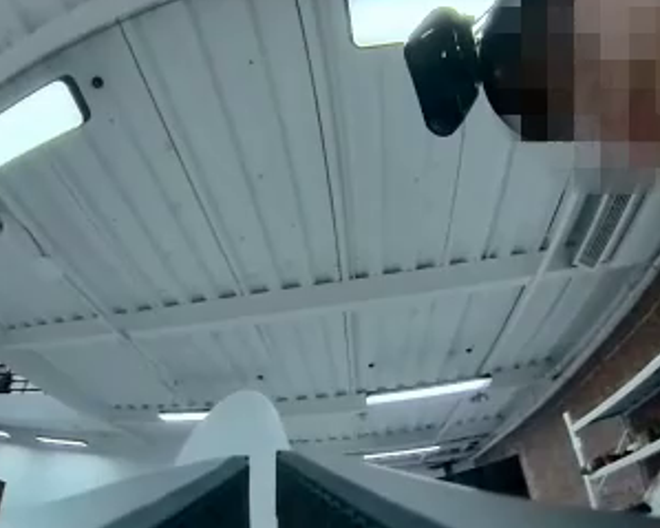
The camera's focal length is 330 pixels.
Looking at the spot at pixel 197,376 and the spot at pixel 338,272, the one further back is the spot at pixel 197,376.
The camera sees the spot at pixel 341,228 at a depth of 211 cm.
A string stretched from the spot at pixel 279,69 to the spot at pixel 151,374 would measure 335 cm.
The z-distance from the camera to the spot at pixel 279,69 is 139 cm.
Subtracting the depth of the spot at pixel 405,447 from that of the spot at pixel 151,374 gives -224 cm.
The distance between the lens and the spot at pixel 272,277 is 236 cm.
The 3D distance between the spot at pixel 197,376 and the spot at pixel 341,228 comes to 248 cm.
